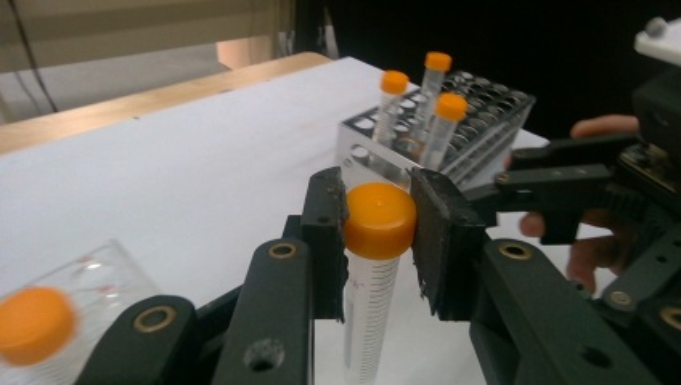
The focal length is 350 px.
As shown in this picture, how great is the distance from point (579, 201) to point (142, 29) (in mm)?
1661

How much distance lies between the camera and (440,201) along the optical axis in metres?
0.085

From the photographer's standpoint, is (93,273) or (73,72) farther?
(73,72)

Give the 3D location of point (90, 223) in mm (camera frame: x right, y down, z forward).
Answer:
(-207, 26, 287)

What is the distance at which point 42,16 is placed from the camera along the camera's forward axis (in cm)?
116.6

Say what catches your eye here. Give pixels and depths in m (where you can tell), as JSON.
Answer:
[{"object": "orange screw cap", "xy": [381, 218], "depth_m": 0.098}, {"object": "clear plastic tube", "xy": [370, 295]}]

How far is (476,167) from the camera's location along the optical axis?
0.357m

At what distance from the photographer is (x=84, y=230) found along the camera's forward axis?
280 millimetres

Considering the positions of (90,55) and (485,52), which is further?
(90,55)

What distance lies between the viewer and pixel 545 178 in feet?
0.539

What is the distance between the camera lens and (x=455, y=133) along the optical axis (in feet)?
1.055

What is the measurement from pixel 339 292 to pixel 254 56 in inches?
75.14

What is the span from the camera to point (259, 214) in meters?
0.319

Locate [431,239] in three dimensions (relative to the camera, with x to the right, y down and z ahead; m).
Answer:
(0.023, 0.012, 0.086)

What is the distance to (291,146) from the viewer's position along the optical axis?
0.407 metres

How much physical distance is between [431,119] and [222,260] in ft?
0.741

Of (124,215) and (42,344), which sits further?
(124,215)

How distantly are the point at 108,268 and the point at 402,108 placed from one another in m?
0.279
